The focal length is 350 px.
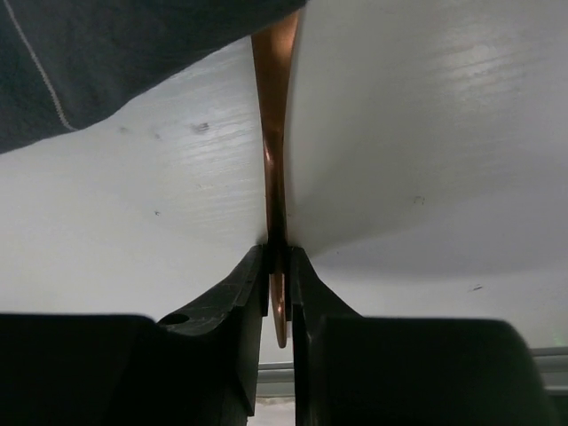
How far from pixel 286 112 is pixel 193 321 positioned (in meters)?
0.064

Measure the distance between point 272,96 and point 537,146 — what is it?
0.081 meters

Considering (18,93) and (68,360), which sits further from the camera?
(18,93)

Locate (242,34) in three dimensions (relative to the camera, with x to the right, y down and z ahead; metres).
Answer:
(-0.012, -0.041, 0.081)

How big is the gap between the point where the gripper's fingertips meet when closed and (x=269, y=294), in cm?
2.8

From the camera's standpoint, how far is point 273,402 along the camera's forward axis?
0.256 metres

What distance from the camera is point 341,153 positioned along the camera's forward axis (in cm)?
11.2

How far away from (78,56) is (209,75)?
0.032 m

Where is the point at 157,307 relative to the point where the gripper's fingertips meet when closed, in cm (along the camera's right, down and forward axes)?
(-6.8, 3.4, 4.0)

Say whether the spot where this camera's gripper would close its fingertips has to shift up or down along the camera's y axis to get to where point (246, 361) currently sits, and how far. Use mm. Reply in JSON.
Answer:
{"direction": "down", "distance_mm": 20}

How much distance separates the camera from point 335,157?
0.113m

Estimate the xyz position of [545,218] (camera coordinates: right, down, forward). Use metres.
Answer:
(0.090, 0.003, 0.122)

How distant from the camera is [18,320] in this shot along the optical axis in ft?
0.110

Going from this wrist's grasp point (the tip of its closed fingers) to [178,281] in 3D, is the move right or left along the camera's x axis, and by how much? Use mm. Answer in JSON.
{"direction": "left", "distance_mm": 50}

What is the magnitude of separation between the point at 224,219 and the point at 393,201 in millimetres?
65

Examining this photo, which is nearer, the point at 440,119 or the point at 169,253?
the point at 440,119

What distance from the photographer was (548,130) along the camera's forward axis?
0.100m

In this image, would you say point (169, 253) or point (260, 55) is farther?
point (169, 253)

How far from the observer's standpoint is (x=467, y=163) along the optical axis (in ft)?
0.362

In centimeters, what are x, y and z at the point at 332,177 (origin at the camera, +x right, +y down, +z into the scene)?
(1.4, -1.1, 11.9)

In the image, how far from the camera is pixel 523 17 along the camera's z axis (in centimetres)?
8.2

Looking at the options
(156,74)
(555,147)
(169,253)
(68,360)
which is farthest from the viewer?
(169,253)

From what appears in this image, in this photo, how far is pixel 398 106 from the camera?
10.0cm

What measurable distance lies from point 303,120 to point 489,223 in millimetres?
79

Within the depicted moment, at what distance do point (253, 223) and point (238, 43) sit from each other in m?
0.068

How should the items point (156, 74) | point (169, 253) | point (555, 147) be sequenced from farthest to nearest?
point (169, 253), point (555, 147), point (156, 74)

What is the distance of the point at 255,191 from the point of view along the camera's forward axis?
12.6 centimetres
